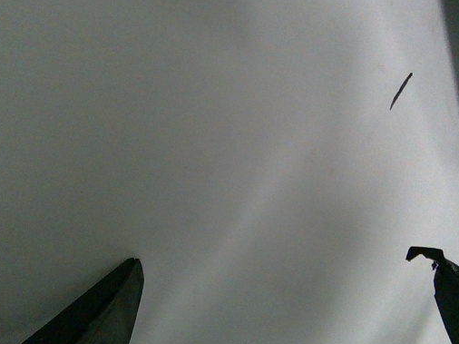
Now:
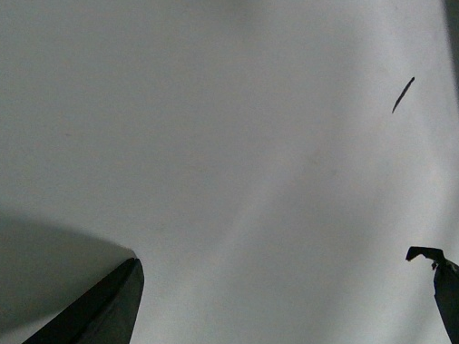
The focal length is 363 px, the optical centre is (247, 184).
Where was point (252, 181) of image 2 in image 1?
[248, 180]
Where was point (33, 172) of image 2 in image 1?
[23, 174]
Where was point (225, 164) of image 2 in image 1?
[220, 163]
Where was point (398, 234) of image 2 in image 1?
[398, 233]
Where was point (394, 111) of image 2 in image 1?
[392, 107]
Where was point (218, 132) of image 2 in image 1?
[211, 131]
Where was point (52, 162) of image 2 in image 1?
[42, 163]
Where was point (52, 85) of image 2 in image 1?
[40, 86]
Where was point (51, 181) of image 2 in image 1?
[42, 182]
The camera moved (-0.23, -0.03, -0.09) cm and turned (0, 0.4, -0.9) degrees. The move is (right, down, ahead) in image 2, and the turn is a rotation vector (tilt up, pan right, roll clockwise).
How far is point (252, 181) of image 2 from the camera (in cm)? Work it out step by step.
In image 1: (248, 180)
Lens distortion: small
Without the rotation = (248, 180) rotated by (0, -0.4, 0.9) degrees = (246, 180)
Shift in x = 246 - 252 = -6 px, too small to triangulate
Depth by eye: about 12.1 cm
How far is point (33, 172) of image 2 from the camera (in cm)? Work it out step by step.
In image 1: (23, 174)
Lens distortion: small
Without the rotation = (23, 174) rotated by (0, -0.4, 0.9) degrees = (20, 170)
Shift in x = 20 - 33 = -13 px
Pixels from centre = 20 - 247 = -227 px
Depth = (focal length * move right - pixels from centre * move ahead) / shift = (363 * (-0.23) - (-227) * (-0.09)) / (-13) = (-83.49 - 20.43) / (-13) = -103.92 / (-13) = 8.0 cm
